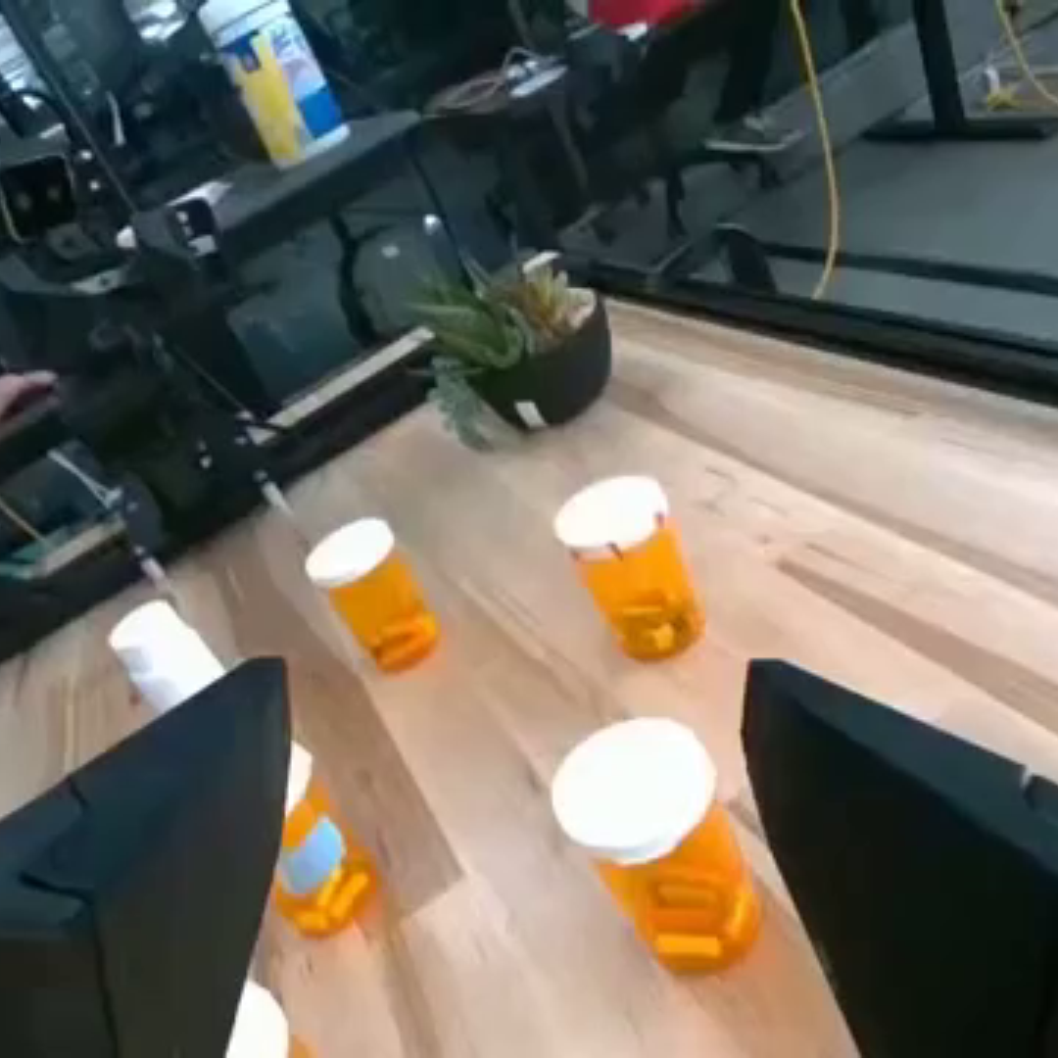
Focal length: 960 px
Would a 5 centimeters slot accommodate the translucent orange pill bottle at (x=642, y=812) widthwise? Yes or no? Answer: yes
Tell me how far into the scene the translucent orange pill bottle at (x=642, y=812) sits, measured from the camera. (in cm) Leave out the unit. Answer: 25
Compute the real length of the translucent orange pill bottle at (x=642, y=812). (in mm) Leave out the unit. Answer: 75
